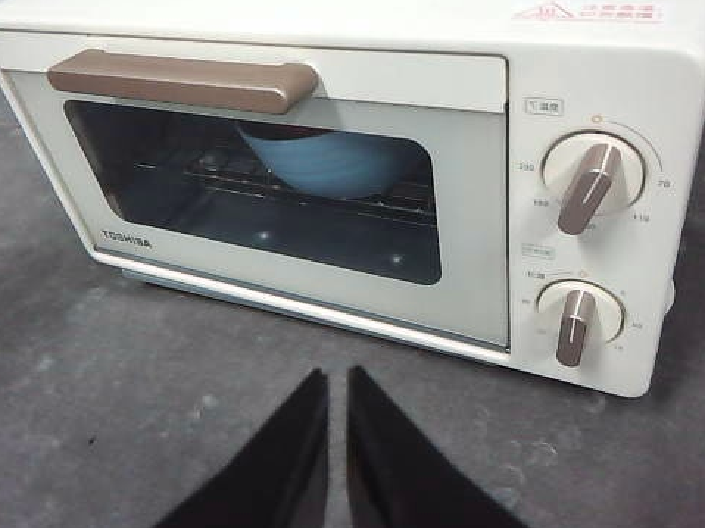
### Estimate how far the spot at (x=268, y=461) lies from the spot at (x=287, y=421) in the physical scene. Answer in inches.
About 0.5in.

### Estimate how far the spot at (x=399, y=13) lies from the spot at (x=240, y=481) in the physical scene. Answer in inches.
About 8.8in.

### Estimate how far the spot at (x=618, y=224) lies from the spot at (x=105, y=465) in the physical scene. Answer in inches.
About 11.3in.

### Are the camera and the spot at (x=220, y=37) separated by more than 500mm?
no

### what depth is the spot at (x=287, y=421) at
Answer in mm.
Depth: 99mm.

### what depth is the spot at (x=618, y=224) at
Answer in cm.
Somewhere near 26.1cm.

